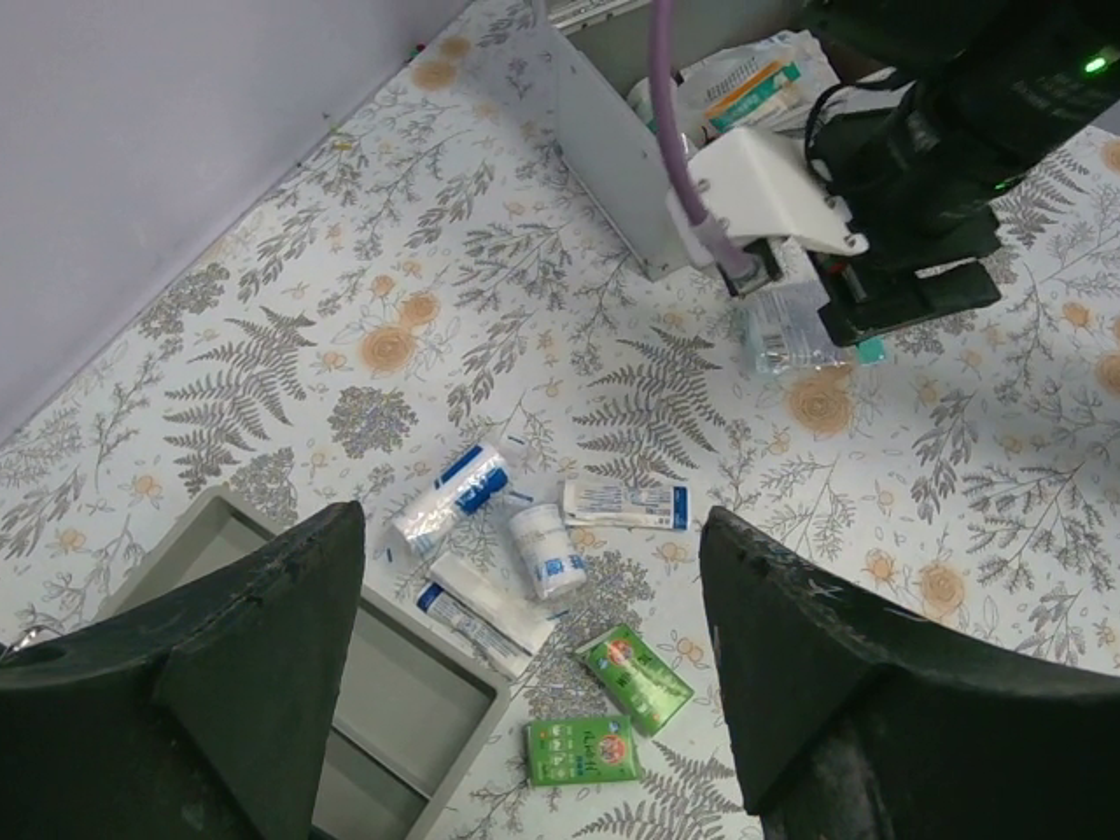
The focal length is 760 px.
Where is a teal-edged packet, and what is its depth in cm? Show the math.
Position in the image: (650, 690)
Edges: (593, 639), (671, 717)
Size in pixels = sqrt((671 - 593)^2 + (717 - 639)^2) = 110 px
Actual size: about 6.1 cm
Distance from the camera = focal length * actual size / size in pixels = 760 * 6.1 / 110 = 42.1 cm
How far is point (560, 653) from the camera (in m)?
0.46
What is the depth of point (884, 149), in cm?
31.1
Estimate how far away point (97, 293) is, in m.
0.55
